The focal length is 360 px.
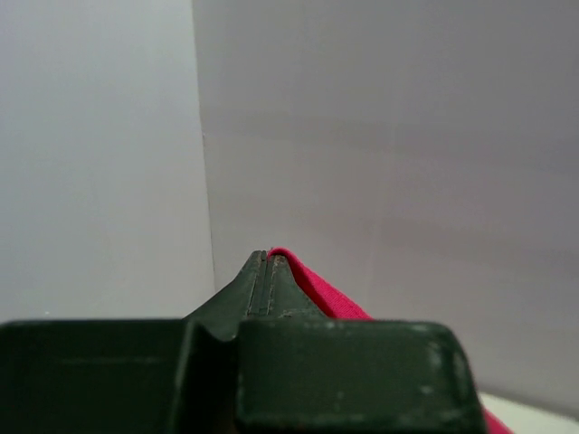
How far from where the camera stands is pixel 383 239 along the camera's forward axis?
71.5 cm

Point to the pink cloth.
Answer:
[317,289]

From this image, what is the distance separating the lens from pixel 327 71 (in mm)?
615

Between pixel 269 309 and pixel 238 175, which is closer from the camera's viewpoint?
pixel 269 309

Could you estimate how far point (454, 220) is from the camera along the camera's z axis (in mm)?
651

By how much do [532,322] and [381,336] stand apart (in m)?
0.83

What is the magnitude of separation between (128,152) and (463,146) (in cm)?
55.1

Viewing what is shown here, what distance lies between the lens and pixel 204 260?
2.847 feet

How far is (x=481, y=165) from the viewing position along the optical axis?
1.956ft

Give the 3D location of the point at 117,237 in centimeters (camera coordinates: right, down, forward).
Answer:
(-26.7, 2.7, 57.0)

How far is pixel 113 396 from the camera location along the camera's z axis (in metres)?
0.03

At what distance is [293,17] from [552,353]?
0.80 m

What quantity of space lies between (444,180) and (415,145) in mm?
82

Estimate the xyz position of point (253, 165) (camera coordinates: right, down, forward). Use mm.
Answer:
(-60, -114, 742)

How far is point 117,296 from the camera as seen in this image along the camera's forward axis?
0.59 m

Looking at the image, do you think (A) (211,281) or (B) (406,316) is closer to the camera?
(B) (406,316)

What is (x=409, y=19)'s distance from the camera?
0.54m

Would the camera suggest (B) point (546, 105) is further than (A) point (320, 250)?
No
